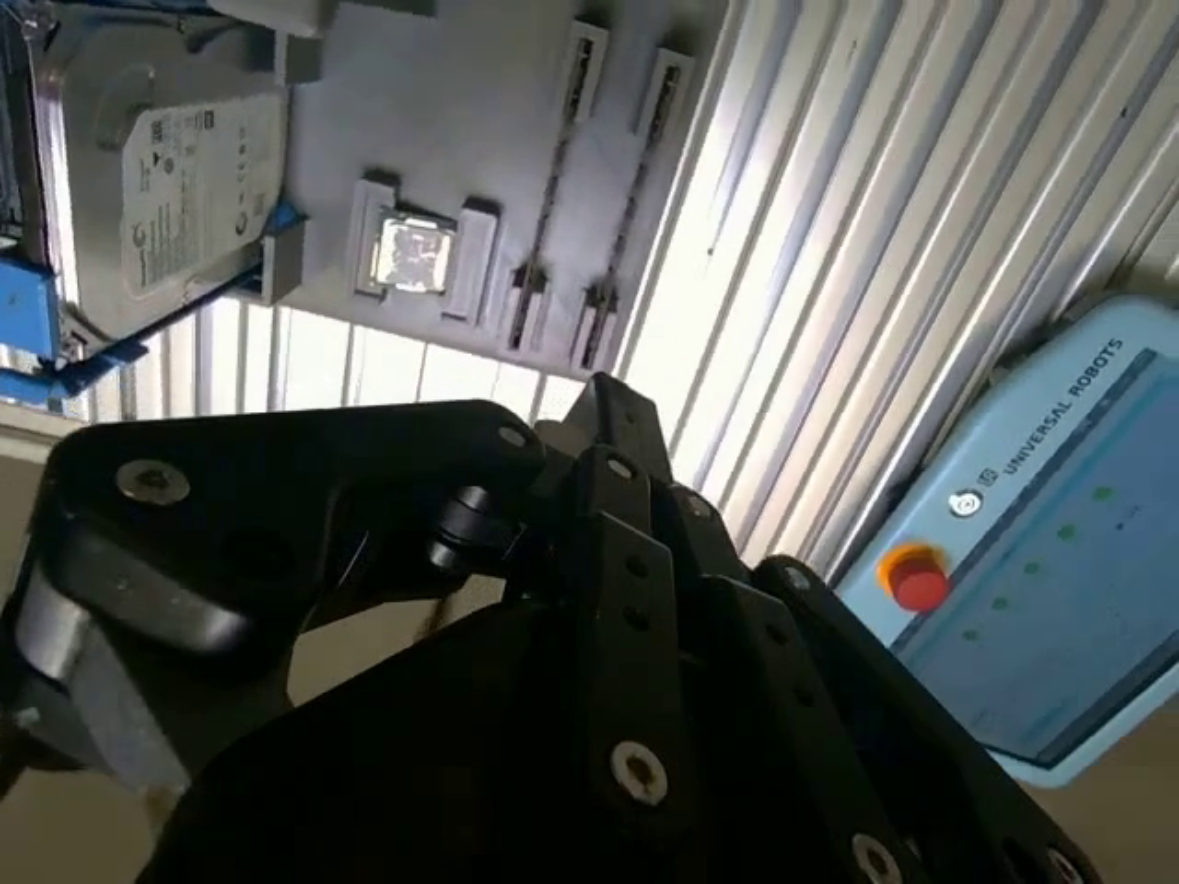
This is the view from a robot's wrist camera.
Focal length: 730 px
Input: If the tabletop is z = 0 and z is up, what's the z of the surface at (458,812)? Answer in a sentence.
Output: Relative to the tabletop, the height of the surface at (458,812) is 31.0 cm.
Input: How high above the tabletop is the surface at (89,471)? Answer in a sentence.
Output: The surface at (89,471) is 28.8 cm above the tabletop.
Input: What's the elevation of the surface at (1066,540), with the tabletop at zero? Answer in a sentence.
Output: The surface at (1066,540) is 3.3 cm above the tabletop.
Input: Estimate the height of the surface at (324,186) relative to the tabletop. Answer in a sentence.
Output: Measured up from the tabletop, the surface at (324,186) is at 0.0 cm.
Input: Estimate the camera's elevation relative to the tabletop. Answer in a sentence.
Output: The lens's height over the tabletop is 34.8 cm.
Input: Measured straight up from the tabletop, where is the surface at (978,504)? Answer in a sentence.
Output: Relative to the tabletop, the height of the surface at (978,504) is 3.5 cm.
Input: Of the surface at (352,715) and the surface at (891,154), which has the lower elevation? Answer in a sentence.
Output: Of the surface at (352,715) and the surface at (891,154), the surface at (891,154) is lower.
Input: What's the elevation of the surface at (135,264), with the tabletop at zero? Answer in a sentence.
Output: Measured up from the tabletop, the surface at (135,264) is at 11.3 cm.
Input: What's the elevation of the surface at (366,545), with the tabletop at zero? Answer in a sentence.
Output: Relative to the tabletop, the height of the surface at (366,545) is 27.1 cm.
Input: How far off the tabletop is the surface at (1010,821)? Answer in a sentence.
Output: Relative to the tabletop, the height of the surface at (1010,821) is 30.0 cm.
